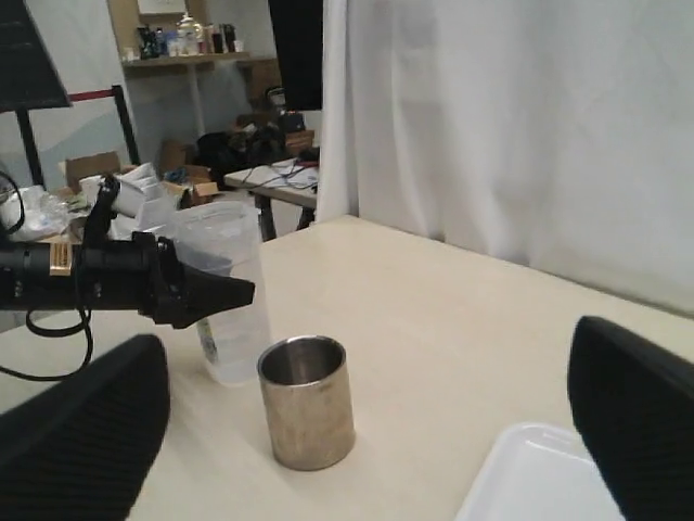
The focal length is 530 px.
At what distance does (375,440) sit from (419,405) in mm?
59

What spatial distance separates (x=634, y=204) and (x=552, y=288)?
0.142 metres

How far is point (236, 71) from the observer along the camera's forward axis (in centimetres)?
556.7

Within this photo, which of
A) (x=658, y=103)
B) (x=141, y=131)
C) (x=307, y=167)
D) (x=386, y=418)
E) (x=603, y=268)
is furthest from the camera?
(x=141, y=131)

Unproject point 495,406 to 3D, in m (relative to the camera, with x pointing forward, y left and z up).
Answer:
(0.479, -0.133, -0.149)

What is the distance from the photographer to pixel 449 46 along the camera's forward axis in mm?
719

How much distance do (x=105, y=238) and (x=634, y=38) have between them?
55.2 centimetres

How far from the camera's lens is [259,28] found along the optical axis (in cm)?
551.1

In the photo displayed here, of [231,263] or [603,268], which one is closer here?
[231,263]

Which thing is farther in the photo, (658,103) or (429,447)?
(658,103)

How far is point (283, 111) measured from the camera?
18.812 feet

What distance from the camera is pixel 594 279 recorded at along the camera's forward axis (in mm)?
676

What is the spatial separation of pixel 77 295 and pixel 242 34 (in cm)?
551.2

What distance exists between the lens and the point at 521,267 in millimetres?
748

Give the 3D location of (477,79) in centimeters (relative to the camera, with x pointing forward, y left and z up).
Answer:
(71.0, -17.4, 21.0)

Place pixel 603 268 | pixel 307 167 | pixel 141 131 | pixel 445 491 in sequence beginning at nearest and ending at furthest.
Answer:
pixel 445 491 < pixel 603 268 < pixel 307 167 < pixel 141 131

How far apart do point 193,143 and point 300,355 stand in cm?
533.7

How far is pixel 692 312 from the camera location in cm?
59.7

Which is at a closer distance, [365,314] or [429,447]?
[429,447]

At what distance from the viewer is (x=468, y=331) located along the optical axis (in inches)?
23.56

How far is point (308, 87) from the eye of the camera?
4.381ft

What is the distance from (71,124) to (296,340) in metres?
4.770

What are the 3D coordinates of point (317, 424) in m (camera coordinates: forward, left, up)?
(0.410, 0.022, -0.142)
